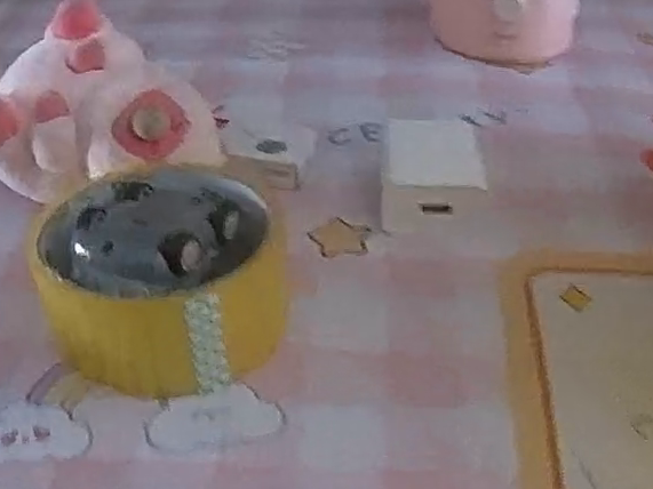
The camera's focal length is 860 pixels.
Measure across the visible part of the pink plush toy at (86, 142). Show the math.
Real span ≈ 7.6 cm
Edge pixels: (35, 200), (156, 65)
Span in pixels = √((156 − 35)² + (200 − 65)²) = 181 px
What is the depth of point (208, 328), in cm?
27.1
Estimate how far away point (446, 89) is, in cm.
42.9
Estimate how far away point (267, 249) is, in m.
0.278
